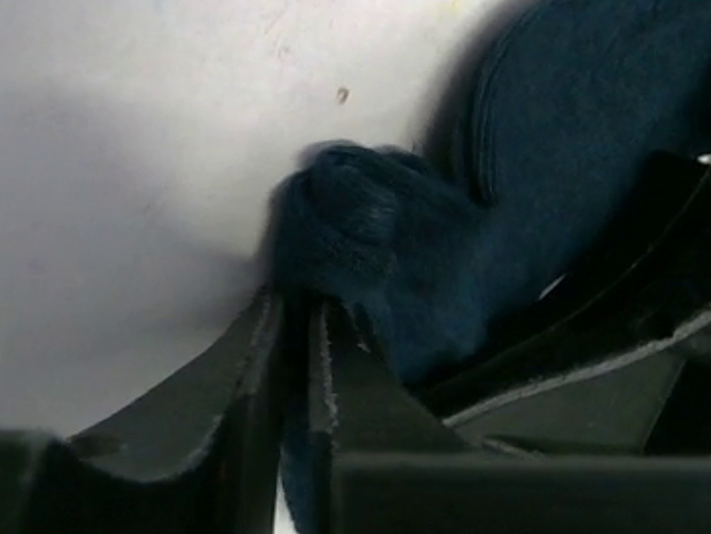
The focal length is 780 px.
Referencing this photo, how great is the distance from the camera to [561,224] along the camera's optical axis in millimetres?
185

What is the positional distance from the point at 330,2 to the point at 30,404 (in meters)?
0.084

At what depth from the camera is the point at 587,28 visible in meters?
0.161

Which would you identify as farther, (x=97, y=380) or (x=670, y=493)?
(x=97, y=380)

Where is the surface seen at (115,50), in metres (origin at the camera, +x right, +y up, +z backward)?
(-0.034, 0.031, -0.108)

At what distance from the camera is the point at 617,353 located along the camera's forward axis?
17.1 centimetres

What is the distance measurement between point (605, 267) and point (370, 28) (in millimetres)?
92

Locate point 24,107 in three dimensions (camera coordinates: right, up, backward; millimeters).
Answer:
(-45, 22, -103)

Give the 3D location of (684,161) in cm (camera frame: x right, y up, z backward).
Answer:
(8.2, 2.7, -19.5)

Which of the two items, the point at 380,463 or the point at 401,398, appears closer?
the point at 380,463

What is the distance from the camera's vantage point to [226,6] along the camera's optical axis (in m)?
0.116

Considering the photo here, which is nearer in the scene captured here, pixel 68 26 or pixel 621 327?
pixel 68 26

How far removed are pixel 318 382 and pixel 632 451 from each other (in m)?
0.114

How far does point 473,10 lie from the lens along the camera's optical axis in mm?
152

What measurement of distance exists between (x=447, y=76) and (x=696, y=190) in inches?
2.94

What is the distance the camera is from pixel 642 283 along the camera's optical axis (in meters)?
0.183

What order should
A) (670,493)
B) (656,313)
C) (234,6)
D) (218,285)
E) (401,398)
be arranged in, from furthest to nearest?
(656,313), (218,285), (234,6), (401,398), (670,493)

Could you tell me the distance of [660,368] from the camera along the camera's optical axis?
177 millimetres

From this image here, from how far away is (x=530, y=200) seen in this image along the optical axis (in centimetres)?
17.3

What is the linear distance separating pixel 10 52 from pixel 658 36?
136 mm

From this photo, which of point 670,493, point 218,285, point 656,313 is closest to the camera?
point 670,493

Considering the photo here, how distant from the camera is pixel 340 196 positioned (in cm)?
14.2

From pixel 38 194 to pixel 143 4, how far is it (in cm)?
3.1
